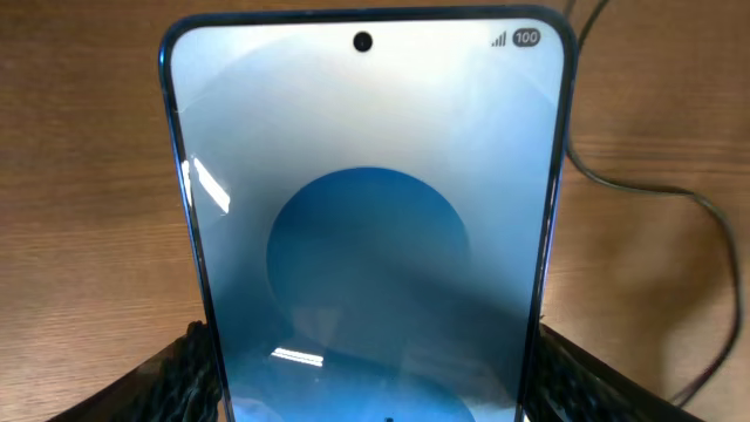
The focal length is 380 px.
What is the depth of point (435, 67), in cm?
7.1
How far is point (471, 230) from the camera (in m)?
0.080
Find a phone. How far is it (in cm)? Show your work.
Location: (368, 122)
Opposite edges: (187, 216), (554, 213)
Apparent span = sqrt((554 - 187)**2 + (216 - 213)**2) = 367 px
Real span ~ 7.7 cm
Depth = focal length * real span / apparent span = 380 * 7.7 / 367 = 8.0 cm
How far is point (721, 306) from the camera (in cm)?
33.9
